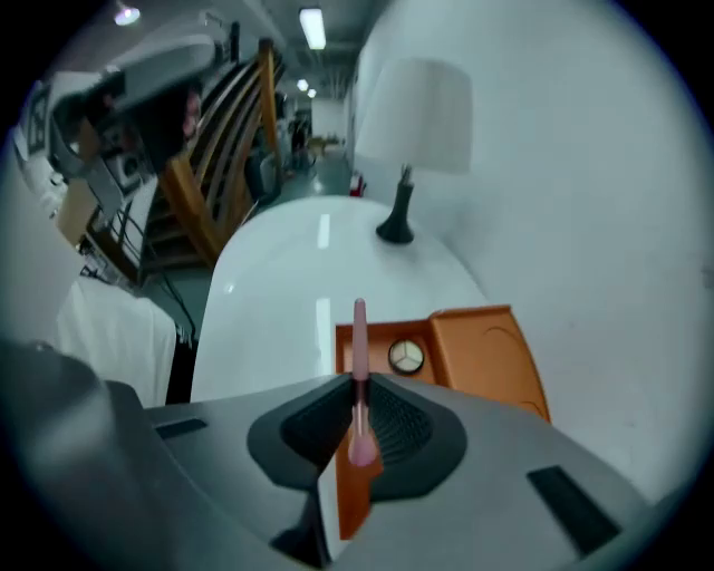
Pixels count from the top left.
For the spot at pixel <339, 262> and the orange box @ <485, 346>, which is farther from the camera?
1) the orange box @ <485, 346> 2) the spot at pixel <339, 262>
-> 2
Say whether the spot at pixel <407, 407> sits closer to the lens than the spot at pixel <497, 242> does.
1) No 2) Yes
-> 2
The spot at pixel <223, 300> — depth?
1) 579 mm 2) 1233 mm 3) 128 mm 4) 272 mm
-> 4
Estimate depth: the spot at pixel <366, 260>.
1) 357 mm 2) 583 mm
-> 1
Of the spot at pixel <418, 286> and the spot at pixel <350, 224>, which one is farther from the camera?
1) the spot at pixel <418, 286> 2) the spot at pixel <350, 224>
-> 2
